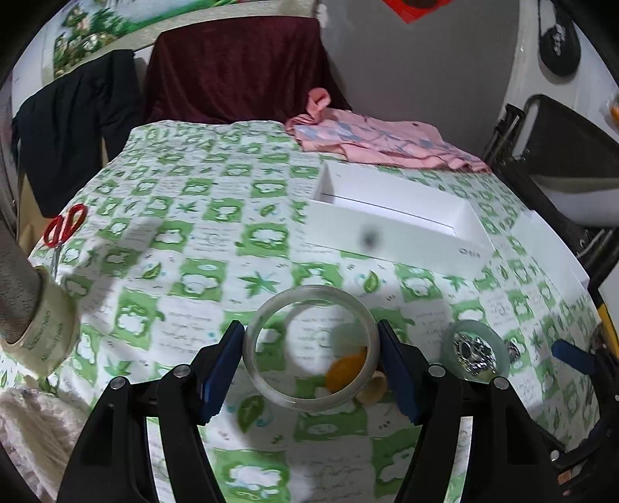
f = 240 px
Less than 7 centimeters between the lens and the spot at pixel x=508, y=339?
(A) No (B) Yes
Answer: (A) No
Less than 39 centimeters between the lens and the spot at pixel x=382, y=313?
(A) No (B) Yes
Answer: (B) Yes
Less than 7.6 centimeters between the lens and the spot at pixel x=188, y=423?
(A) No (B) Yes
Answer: (B) Yes
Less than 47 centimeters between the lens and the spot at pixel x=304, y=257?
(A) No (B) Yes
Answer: (B) Yes
